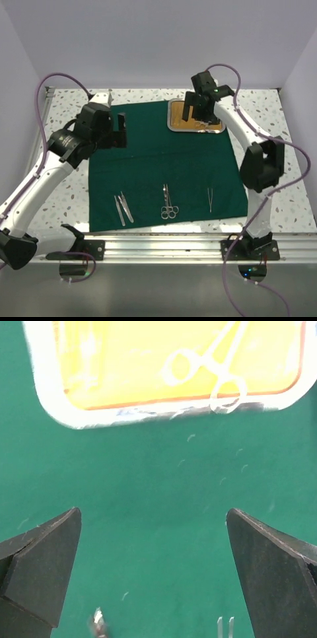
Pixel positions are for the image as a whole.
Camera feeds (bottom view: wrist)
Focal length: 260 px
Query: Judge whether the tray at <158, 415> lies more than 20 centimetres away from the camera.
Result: Yes
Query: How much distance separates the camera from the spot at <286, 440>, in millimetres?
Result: 257 millimetres
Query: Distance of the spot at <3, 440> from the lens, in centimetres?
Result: 27.6 centimetres
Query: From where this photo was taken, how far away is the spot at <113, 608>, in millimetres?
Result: 334 millimetres
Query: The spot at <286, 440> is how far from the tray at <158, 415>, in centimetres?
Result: 12.9 centimetres
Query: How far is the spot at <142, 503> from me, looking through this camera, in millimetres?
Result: 287 millimetres
